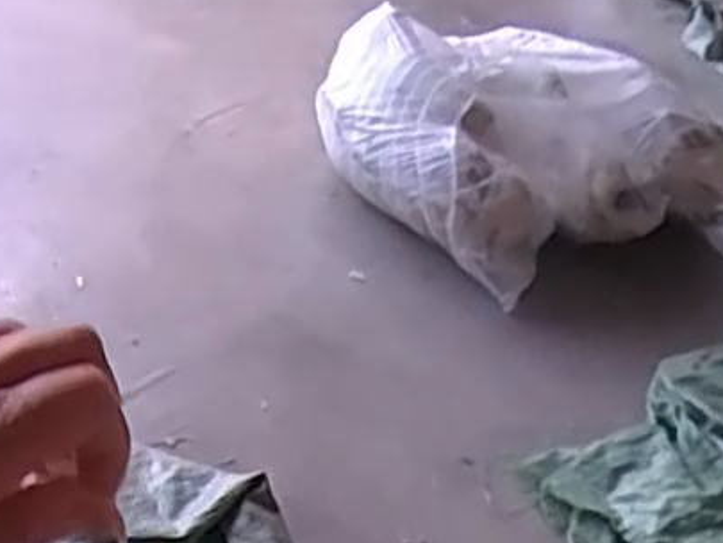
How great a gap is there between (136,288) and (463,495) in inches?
17.98

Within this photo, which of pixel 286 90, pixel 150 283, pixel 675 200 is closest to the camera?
pixel 150 283

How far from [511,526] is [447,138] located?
47.4cm

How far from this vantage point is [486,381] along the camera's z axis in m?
1.238

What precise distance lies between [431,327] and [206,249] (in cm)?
29.7

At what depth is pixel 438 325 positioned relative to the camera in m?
1.308

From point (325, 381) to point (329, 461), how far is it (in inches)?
4.55

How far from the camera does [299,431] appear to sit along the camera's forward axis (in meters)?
1.133

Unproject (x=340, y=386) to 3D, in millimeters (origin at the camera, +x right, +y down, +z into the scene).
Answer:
(-24, 120, 1192)

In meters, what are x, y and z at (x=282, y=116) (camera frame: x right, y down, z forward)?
(-0.115, -0.225, 1.627)

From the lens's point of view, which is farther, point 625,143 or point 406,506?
point 625,143

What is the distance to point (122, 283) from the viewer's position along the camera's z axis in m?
1.320

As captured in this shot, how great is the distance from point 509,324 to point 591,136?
10.39 inches

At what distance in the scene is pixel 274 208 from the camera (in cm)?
145.5

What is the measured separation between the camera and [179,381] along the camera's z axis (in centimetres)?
120.9

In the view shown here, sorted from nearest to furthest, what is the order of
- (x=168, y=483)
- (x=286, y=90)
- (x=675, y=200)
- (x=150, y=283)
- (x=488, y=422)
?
(x=168, y=483), (x=488, y=422), (x=150, y=283), (x=675, y=200), (x=286, y=90)

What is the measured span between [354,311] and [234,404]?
0.204 m

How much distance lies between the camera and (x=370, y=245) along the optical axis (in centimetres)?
140.8

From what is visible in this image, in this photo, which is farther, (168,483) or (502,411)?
(502,411)

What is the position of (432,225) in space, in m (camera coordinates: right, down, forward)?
(0.083, -0.055, 1.358)

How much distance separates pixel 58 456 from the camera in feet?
1.101

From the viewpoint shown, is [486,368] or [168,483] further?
[486,368]

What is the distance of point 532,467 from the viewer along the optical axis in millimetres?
1137
